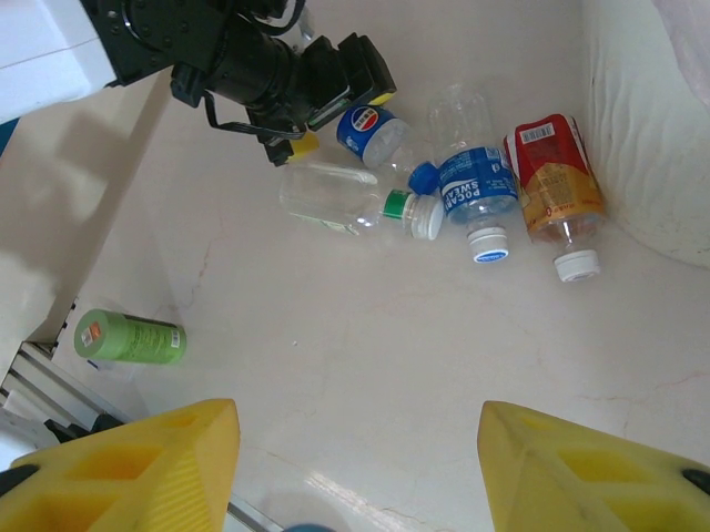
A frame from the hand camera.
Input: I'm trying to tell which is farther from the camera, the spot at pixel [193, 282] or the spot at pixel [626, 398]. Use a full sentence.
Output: Of the spot at pixel [193, 282] and the spot at pixel [626, 398], the camera is farther from the spot at pixel [193, 282].
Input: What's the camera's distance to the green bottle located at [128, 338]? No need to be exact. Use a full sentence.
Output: Along the camera's viewing axis, the green bottle located at [128, 338] is 44 cm out.
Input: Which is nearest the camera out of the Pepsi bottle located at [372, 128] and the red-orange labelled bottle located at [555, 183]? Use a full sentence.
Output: Measured from the camera, the closer of the Pepsi bottle located at [372, 128] and the red-orange labelled bottle located at [555, 183] is the red-orange labelled bottle.
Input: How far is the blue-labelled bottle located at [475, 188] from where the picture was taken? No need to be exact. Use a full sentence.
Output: In this image, the depth of the blue-labelled bottle located at [475, 188] is roughly 36 cm.
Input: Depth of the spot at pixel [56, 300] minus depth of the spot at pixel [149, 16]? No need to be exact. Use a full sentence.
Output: The difference in camera distance, the spot at pixel [56, 300] minus the spot at pixel [149, 16], is 42 cm.
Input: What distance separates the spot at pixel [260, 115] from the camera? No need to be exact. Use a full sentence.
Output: From the lens, the spot at pixel [260, 115] is about 37 cm away.
